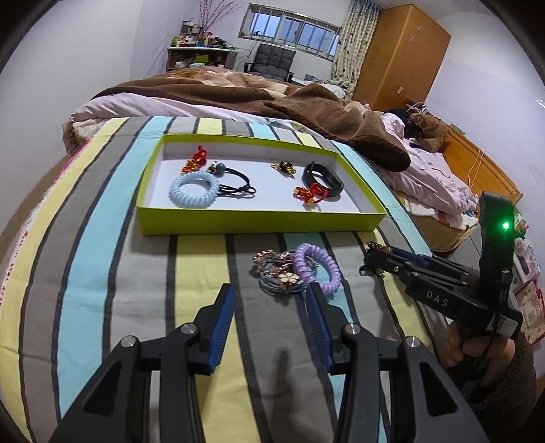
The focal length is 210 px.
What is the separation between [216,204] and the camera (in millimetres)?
214

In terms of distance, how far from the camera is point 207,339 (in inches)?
2.82

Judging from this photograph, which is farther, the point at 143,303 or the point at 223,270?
the point at 223,270

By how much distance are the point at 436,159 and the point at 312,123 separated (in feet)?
3.70

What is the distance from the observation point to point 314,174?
12.42 inches

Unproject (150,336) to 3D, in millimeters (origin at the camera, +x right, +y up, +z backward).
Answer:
(-83, -72, -117)

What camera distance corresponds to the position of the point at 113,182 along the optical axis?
199mm

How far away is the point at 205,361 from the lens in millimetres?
64

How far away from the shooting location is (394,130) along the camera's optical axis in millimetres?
907

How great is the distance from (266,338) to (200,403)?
69mm

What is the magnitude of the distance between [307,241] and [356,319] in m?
0.09

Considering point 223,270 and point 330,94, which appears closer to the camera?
point 223,270

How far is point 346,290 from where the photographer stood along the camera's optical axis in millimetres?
187

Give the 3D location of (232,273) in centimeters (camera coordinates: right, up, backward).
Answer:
(-3.1, -3.2, -17.1)

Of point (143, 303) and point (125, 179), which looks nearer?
point (143, 303)

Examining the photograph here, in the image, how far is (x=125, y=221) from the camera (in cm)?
17.1

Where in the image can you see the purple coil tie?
(318,269)

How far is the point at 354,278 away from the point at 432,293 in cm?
8.8
